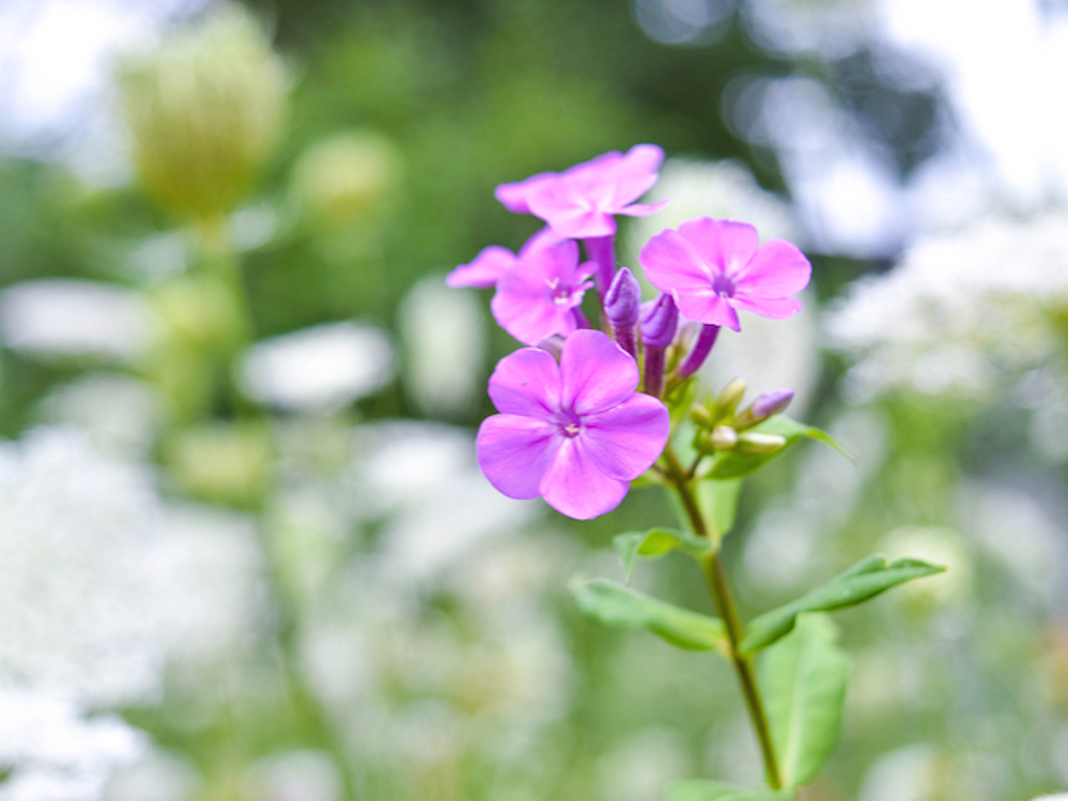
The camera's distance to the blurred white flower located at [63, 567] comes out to 24.9 centimetres.
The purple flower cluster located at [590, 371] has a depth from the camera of 14.4 centimetres.
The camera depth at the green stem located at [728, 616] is 15.1 centimetres.
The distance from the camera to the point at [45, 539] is 24.9 centimetres.
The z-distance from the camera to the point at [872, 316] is 23.9 centimetres.
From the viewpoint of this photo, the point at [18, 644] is 24.1 centimetres away.
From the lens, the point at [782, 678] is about 16.9 centimetres away.
